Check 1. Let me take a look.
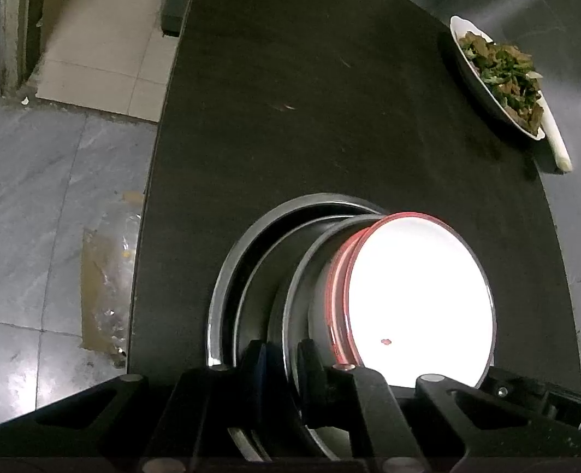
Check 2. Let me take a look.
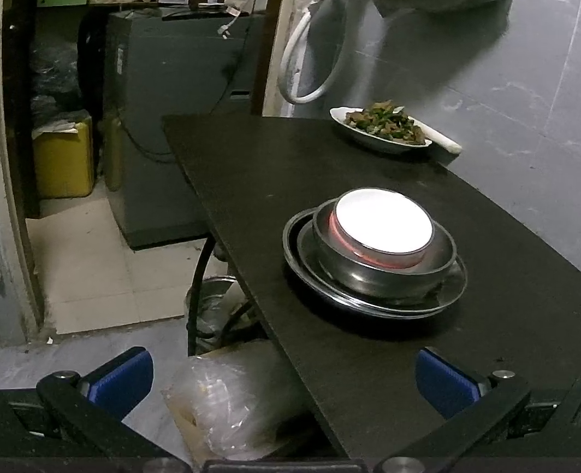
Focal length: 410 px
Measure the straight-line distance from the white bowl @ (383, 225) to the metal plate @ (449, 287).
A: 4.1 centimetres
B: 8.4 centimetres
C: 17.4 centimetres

B

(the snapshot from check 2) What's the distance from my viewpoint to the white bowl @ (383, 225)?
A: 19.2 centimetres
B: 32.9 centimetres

B

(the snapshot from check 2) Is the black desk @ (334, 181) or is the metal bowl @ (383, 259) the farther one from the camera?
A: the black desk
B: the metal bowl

A

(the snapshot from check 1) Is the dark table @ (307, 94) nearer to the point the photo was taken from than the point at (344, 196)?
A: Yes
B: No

B

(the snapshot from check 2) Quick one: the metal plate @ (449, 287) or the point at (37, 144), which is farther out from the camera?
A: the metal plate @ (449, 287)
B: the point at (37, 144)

B

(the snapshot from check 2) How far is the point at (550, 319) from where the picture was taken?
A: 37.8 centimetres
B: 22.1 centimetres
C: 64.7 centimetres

A

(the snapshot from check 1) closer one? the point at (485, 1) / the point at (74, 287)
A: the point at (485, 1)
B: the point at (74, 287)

A

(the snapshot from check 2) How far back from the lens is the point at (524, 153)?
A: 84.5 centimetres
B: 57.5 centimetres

B

